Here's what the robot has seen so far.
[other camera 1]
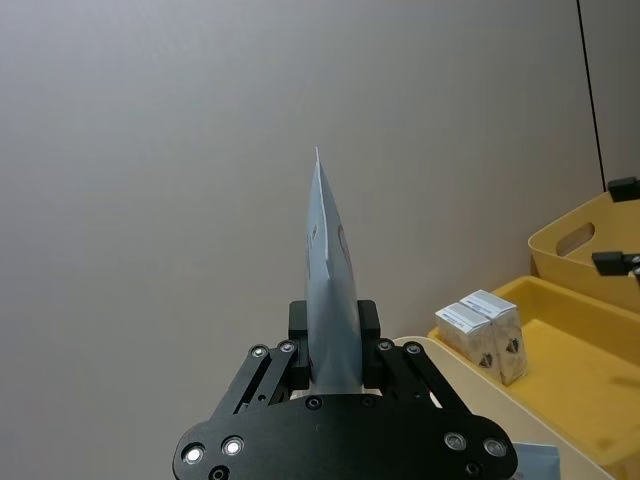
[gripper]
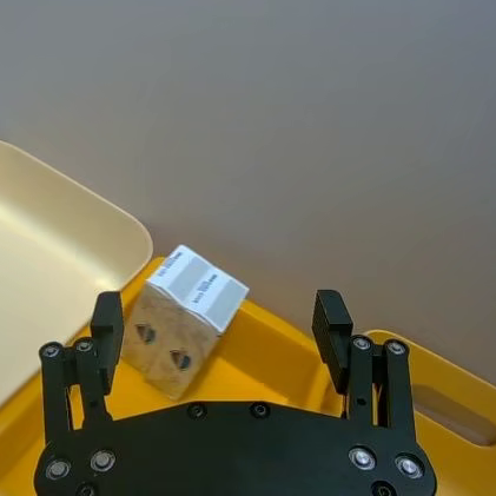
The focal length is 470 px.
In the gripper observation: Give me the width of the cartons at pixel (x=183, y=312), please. approx. 71 millimeters
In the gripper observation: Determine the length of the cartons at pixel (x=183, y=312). approx. 112 millimeters
